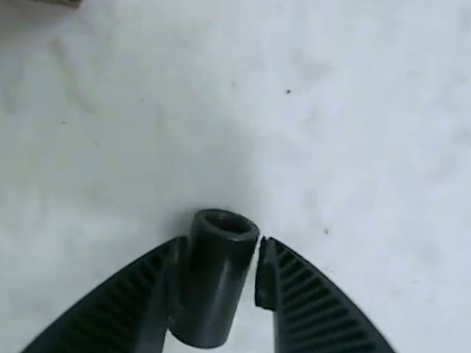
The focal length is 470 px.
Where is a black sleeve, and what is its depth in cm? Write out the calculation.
Location: (210, 297)
Opposite edges: (187, 343), (232, 212)
Size in pixels = √((232 - 187)² + (343 - 212)²) = 139 px
Actual size ≈ 3.7 cm
Distance from the camera = focal length · actual size / size in pixels = 470 · 3.7 / 139 = 12.5 cm
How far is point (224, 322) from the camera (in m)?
0.126
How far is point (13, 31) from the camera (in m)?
0.122
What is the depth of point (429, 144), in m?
0.133
